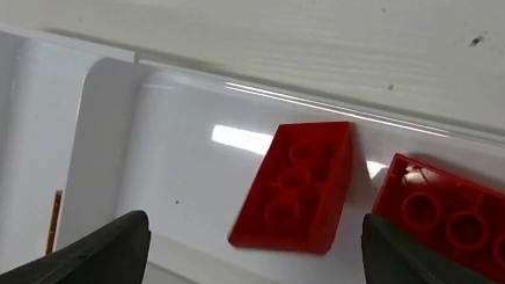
> Can you confirm whether the sloped red brick seen at x=297, y=188 is wider than 8.1cm? (Y/N)
N
> In this photo, which way must the sloped red brick seen at x=297, y=188 travel vertically to reach the flat red brick seen at x=481, y=231: up or down?
Down
> Which is it in the photo: is the sloped red brick seen at x=297, y=188 to the left or to the right of the flat red brick seen at x=481, y=231?
Left
